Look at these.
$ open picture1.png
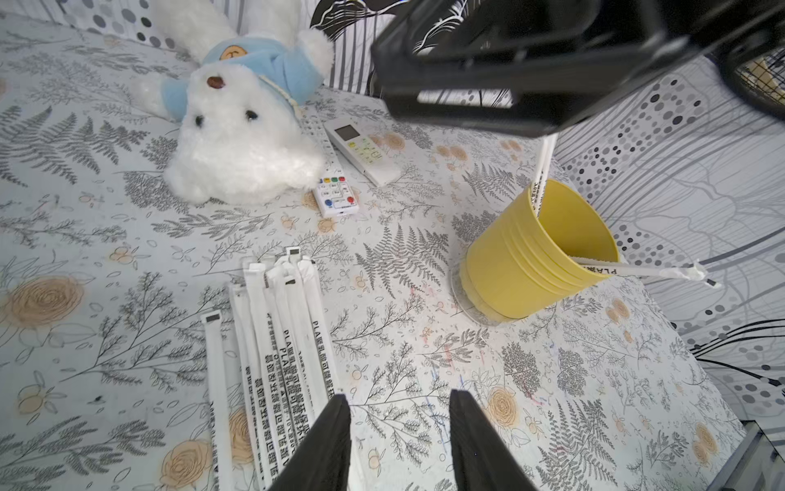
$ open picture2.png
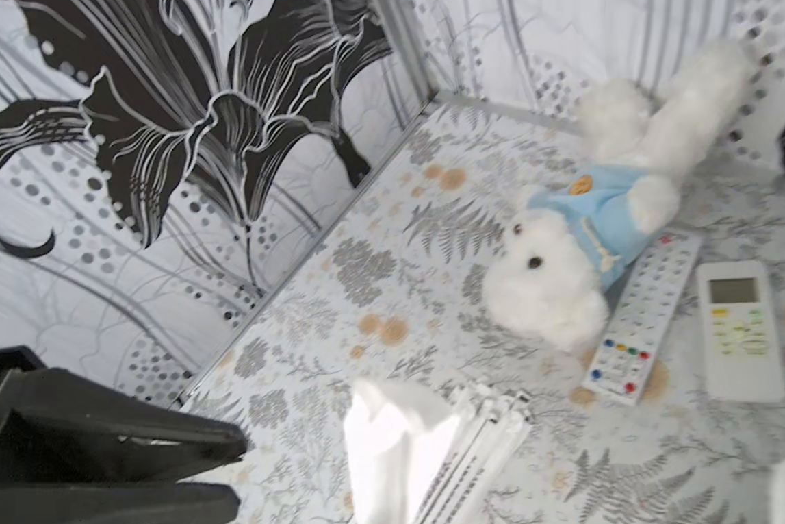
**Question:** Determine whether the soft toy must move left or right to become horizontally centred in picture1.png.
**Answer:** right

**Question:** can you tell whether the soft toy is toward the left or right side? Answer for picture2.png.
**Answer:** right

